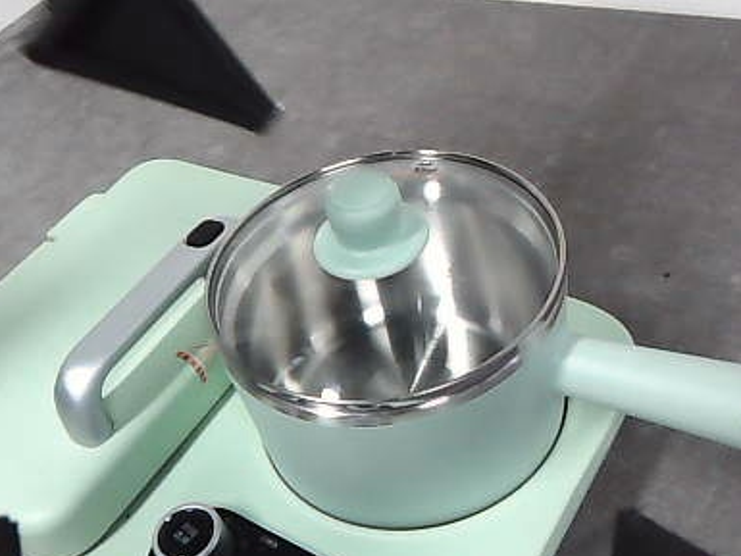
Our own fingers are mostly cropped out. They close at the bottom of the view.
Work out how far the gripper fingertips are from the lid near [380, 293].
approx. 23.9 cm

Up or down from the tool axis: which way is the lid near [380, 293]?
down

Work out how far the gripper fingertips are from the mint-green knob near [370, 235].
approx. 24.0 cm

